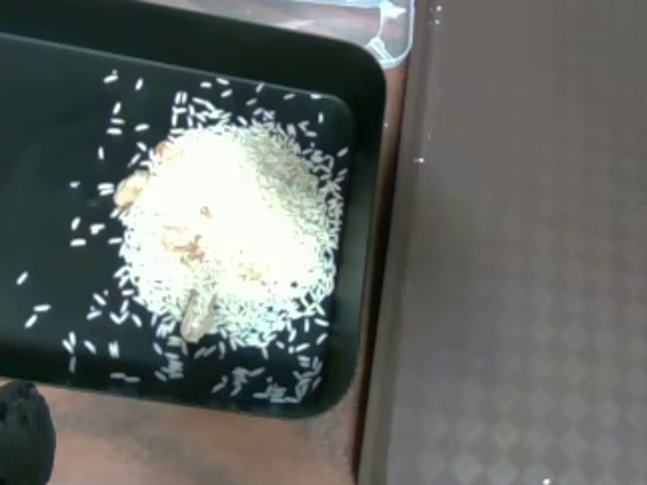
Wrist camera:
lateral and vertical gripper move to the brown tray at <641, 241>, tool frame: 16.4 cm to the right, 11.8 cm down
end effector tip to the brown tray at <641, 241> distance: 31.7 cm
